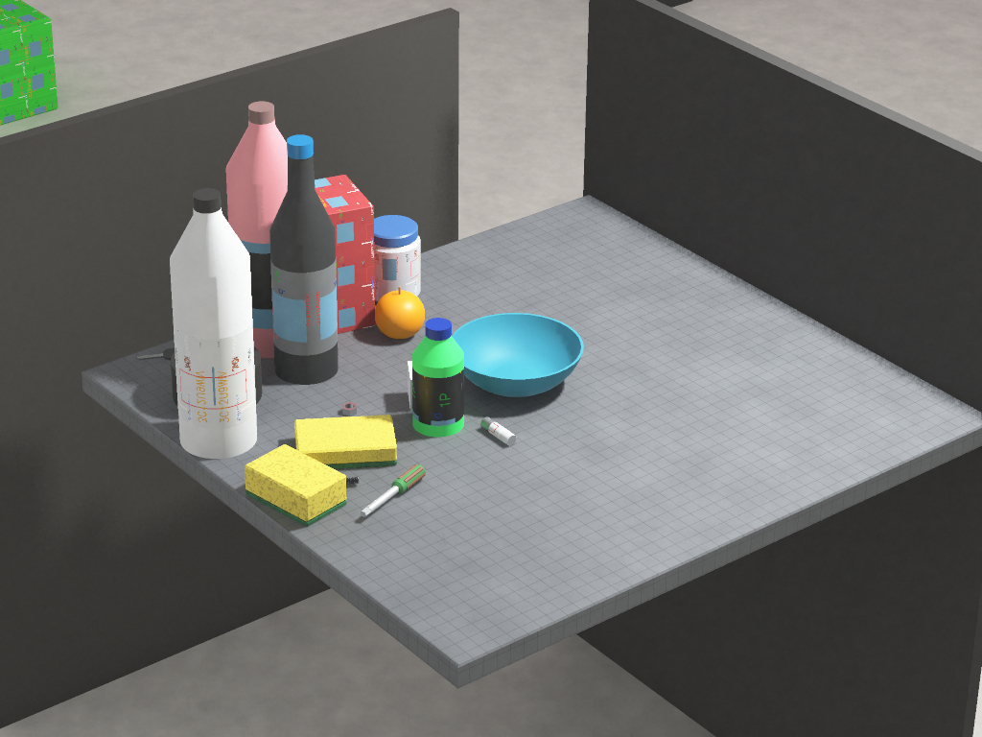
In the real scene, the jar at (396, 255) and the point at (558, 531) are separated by 54cm, point to point.
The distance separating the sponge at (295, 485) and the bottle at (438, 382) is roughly 23cm.
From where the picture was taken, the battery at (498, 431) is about 302cm away.
